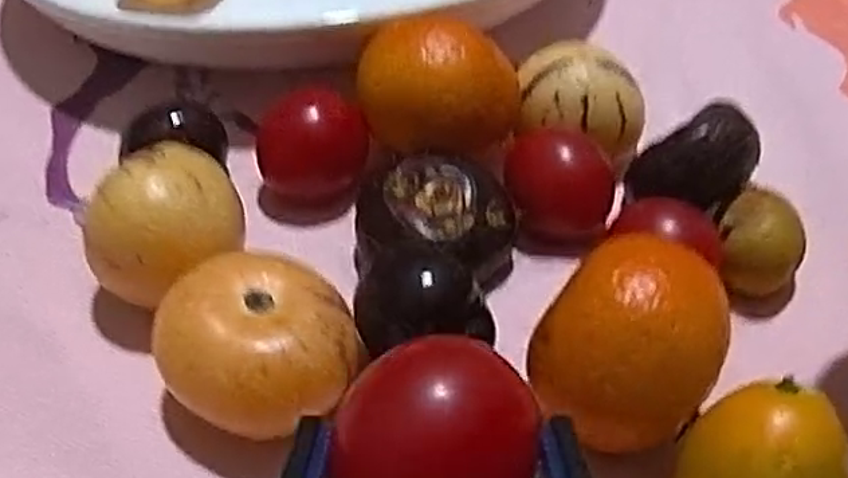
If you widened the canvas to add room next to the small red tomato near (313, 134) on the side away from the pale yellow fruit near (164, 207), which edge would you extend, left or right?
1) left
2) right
2
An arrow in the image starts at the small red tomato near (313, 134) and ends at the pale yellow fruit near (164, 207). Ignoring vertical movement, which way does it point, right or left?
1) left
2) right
1
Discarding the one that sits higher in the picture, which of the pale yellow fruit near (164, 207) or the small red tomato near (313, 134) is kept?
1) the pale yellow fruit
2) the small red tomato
1
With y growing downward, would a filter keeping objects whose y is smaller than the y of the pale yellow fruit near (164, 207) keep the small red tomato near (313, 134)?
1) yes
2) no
1
